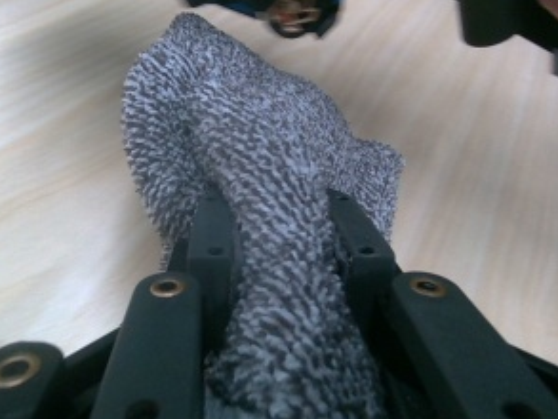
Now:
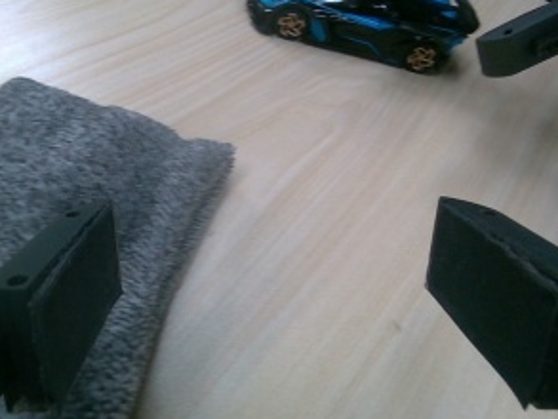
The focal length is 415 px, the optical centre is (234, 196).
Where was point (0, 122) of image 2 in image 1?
moved
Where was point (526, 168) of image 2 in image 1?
[442, 200]
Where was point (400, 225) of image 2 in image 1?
hidden
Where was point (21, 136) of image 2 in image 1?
moved
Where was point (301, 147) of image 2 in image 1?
hidden
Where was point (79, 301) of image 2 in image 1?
on the gripper
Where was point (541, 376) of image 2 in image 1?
on the gripper
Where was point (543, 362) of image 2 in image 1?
on the gripper
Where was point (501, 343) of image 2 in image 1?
on the gripper
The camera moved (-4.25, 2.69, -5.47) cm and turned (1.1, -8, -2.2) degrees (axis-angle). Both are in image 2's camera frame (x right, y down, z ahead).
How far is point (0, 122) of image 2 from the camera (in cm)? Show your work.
In image 1: it moved, so can't triangulate
Depth ≈ 15.1 cm
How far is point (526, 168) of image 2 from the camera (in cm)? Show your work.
In image 1: (442, 200)
Lens distortion: small
Corrected for the turn = (442, 200) rotated by (-1.1, 8, 2.2) degrees = (520, 219)
Disparity in y = 219 - 168 = 51 px
Pixels from centre = 219 - 196 = 23 px
Depth = (focal length * move down - pixels from centre * move ahead) / disparity = (415 * 2.69 - 23 * (-5.47)) / 51 = (1116.35 - (-125.81)) / 51 = 1242.16 / 51 = 24.4 cm
